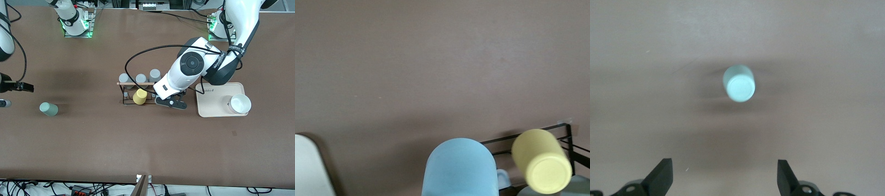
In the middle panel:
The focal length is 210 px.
- To pick up the yellow cup near [541, 161], how wide is it across? Use cm.
= 6.3
- What would the yellow cup near [541, 161] measure tip to tip? Use cm.
= 9.5
